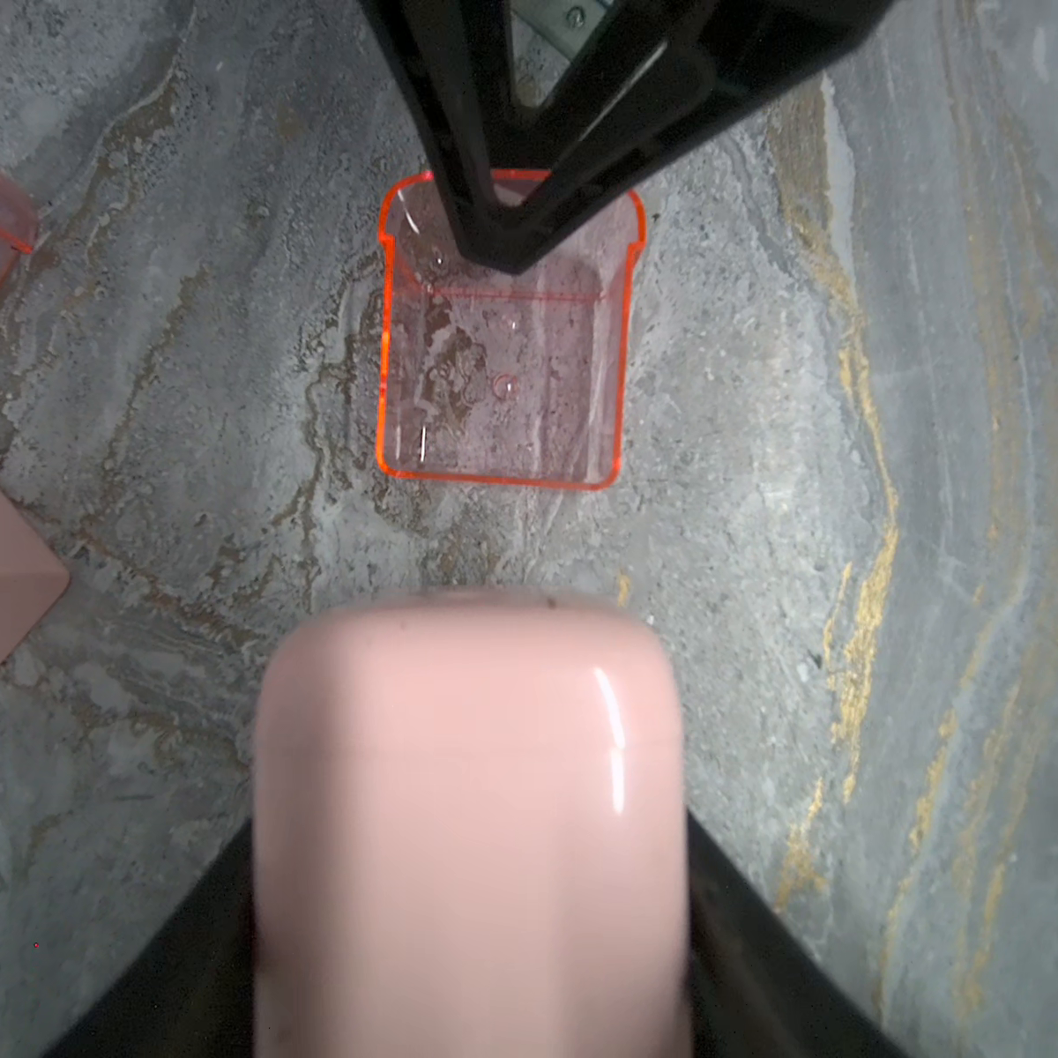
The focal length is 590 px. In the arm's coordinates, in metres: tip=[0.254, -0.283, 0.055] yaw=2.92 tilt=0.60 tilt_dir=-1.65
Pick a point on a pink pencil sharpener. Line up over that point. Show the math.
Pink pencil sharpener: at (469, 714)
Spot straight below the gripper: (479, 834)
Offset right in the picture ≈ 0.002 m
Offset up in the picture ≈ 0.024 m
Picture right, in the arm's axes = (cos(yaw), sin(yaw)) = (cos(2.92), sin(2.92)) = (-0.976, 0.220)
Picture up, in the arm's axes = (-sin(yaw), cos(yaw)) = (-0.220, -0.976)
Move = offset right × picture right + offset up × picture up = 0.002 × (-0.976, 0.220) + 0.024 × (-0.220, -0.976) = (-0.007, -0.023) m
Target = tip + move = (0.254, -0.283) + (-0.007, -0.023) = (0.247, -0.306) m
Distance to move = √((-0.007)² + (-0.023)²) = 0.024 m
Lined up to begin with (within 0.02 m)? 0.024 ≥ 0.02, so no
